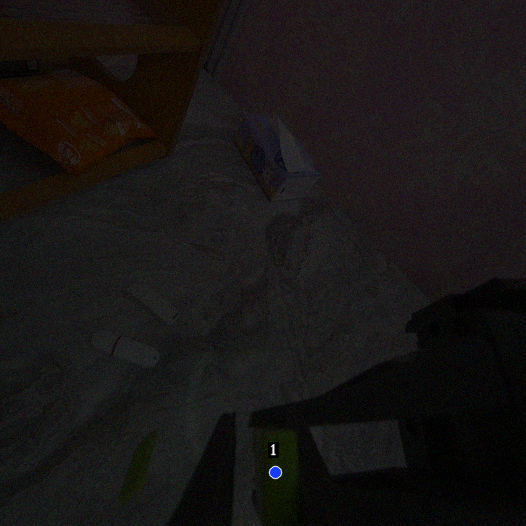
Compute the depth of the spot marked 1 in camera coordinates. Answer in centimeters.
approx. 6.8 centimeters
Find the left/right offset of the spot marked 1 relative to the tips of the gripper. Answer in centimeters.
right: 0.3 centimeters
